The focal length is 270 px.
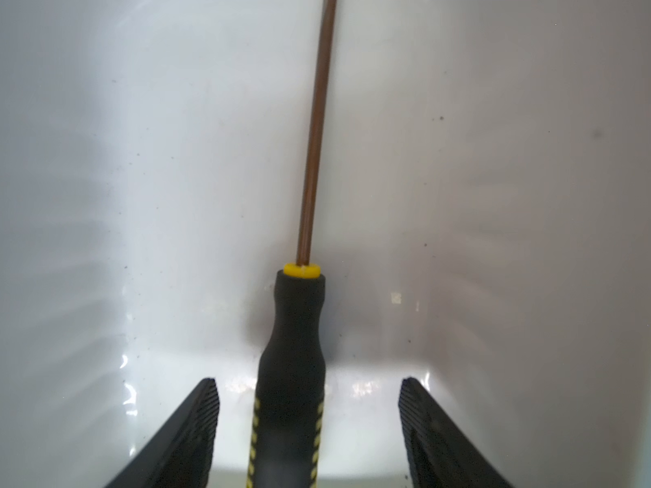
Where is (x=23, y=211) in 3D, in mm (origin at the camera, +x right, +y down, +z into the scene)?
(-93, -9, 80)

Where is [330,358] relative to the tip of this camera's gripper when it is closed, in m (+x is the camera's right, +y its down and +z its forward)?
(0.007, -0.002, 0.024)

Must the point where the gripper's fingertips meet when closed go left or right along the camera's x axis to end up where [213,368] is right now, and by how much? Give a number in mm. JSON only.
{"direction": "left", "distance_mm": 45}

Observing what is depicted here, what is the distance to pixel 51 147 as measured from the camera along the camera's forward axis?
0.275 feet

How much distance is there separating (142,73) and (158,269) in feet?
0.235

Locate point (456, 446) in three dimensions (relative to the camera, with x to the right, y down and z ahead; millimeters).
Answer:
(32, 46, 69)

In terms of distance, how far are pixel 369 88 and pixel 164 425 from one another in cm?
11.7

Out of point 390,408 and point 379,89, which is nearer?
point 379,89

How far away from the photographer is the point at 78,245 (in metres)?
0.097

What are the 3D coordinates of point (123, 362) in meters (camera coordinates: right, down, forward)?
(-0.090, 0.049, 0.120)

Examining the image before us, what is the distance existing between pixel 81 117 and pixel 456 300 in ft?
0.487

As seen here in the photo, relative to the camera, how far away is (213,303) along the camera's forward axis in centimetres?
11.6

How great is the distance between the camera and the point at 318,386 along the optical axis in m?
0.095

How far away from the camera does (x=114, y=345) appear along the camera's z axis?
116 millimetres

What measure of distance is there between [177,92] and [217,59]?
0.76 inches

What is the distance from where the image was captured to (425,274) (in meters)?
0.112

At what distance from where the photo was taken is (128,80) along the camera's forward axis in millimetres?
99

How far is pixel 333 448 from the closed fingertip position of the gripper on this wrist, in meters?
0.050

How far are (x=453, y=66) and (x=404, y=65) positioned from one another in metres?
0.017

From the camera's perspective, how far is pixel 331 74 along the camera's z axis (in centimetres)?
10.1

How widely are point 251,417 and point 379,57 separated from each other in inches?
5.90

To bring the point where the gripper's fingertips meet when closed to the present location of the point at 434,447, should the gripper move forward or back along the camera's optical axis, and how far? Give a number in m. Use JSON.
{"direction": "back", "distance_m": 0.019}

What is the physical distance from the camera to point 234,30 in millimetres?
97
